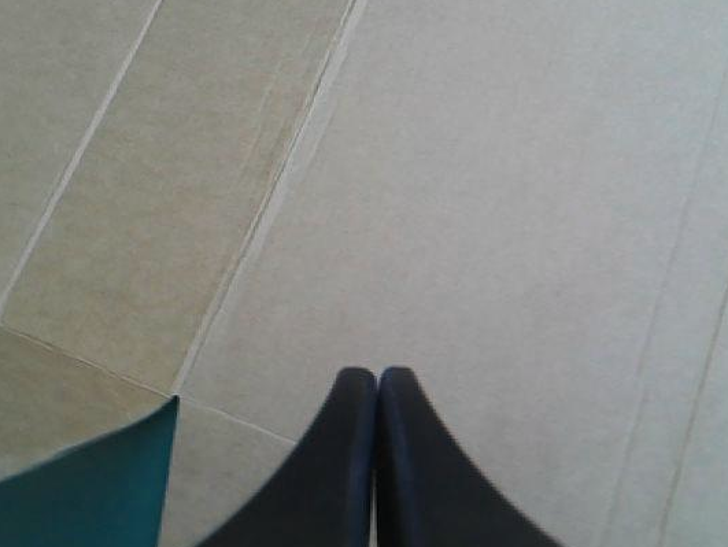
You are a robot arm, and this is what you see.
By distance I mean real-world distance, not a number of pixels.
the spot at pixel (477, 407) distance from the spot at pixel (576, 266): 6.5 centimeters
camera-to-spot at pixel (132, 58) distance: 32.1 centimeters
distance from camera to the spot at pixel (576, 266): 25.7 centimeters
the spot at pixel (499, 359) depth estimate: 25.3 centimeters
